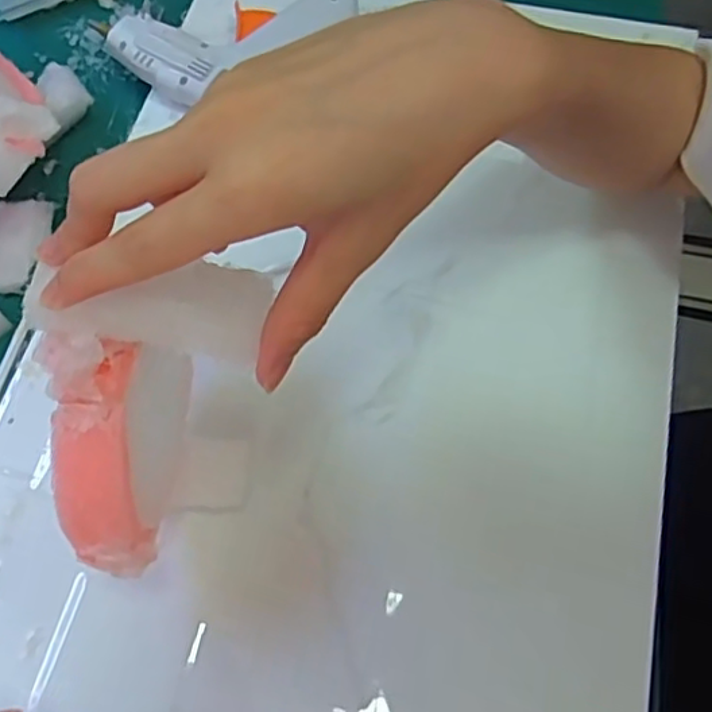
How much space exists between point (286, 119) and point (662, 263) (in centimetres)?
26.7

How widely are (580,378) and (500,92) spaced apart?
19.6 cm

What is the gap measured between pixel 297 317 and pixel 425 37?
0.083m

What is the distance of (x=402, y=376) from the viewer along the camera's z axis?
362 millimetres

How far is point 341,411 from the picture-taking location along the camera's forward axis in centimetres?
35.6

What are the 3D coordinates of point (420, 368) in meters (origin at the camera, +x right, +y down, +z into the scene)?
(0.027, 0.003, 0.364)

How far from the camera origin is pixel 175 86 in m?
0.399

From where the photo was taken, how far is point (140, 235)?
19.1 cm

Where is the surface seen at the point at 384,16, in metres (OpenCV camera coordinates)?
(0.007, -0.092, 0.195)

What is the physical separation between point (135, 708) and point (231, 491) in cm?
9.1

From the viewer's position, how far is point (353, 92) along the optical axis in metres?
0.184

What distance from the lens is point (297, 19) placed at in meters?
0.415

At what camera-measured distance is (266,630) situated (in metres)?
0.326

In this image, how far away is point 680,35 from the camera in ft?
1.477

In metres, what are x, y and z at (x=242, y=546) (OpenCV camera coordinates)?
(-0.052, 0.079, 0.335)

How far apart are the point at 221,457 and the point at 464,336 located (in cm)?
12.7

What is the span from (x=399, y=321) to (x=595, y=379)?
0.091 meters

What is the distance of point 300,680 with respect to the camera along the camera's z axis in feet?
1.045
